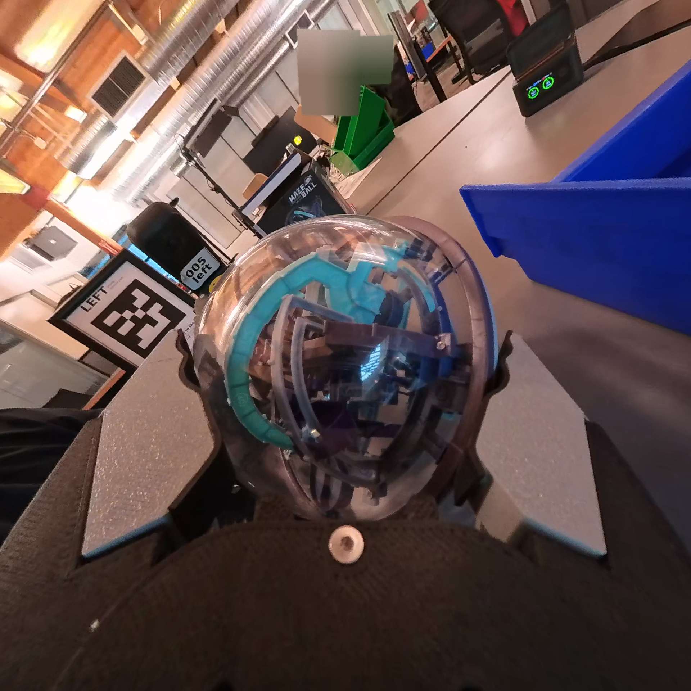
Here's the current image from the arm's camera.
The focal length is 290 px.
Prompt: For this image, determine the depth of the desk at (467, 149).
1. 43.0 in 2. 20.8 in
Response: 2

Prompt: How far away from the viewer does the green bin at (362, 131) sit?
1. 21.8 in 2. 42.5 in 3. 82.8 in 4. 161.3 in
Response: 2

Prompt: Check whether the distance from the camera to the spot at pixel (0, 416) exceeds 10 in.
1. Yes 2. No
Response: 1

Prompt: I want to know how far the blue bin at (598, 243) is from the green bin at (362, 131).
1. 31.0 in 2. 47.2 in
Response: 2

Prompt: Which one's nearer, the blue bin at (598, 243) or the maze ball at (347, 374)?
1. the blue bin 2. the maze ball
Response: 2

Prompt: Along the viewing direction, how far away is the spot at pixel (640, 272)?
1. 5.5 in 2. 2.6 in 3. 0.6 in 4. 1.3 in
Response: 1

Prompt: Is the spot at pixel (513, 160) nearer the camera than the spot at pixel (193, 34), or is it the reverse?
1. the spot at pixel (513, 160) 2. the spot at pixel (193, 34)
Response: 1

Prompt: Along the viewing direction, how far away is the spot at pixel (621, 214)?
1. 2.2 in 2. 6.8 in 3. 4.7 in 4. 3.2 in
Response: 3

